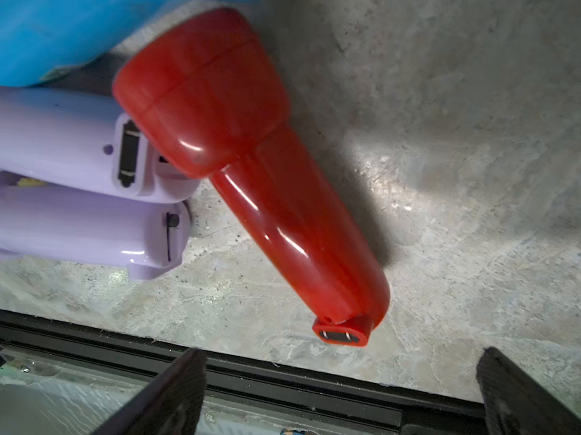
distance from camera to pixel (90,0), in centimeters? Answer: 9.4 centimeters
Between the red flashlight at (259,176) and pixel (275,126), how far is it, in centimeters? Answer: 1.6 centimeters
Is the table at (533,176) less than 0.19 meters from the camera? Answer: Yes
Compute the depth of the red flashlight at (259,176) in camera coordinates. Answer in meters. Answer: 0.094 meters
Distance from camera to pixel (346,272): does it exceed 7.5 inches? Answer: No
